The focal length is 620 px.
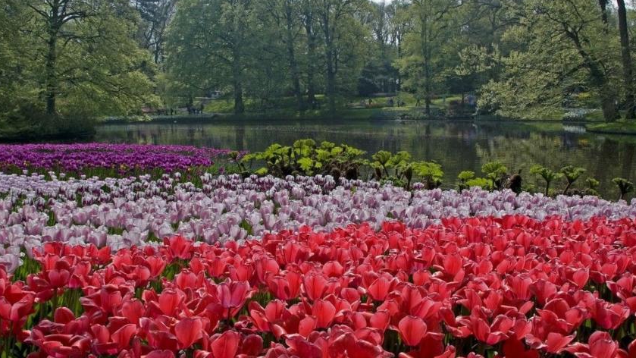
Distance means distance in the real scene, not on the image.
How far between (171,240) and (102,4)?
108 ft

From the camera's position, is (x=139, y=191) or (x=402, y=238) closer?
(x=402, y=238)

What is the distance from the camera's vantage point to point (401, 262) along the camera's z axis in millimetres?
2896

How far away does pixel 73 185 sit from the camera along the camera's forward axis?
8.10m

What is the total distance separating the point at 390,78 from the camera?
69.2m

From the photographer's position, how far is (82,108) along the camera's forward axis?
30.9m

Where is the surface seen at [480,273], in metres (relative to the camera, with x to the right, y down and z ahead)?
(0.73, 0.42, 2.74)

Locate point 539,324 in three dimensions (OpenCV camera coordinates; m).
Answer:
(0.69, 0.46, 1.91)

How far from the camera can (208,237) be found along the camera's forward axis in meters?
3.93

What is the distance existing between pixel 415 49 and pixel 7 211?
50165 millimetres

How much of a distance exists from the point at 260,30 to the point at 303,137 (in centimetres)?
2729

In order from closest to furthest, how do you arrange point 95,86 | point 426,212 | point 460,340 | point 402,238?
point 460,340 → point 402,238 → point 426,212 → point 95,86

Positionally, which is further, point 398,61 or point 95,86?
point 398,61

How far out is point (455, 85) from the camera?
58583 millimetres

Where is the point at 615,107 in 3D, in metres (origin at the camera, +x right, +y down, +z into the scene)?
(17.10, -4.12, 34.87)

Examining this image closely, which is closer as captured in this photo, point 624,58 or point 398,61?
point 624,58

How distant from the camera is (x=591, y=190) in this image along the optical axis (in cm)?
918

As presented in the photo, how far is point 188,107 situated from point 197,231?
56.4 meters

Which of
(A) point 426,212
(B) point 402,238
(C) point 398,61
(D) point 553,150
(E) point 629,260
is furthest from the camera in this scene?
(C) point 398,61

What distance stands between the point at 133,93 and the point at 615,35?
1081 inches

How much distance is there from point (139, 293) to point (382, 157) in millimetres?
7941

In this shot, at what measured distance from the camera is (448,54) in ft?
174

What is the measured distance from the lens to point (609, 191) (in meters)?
13.1
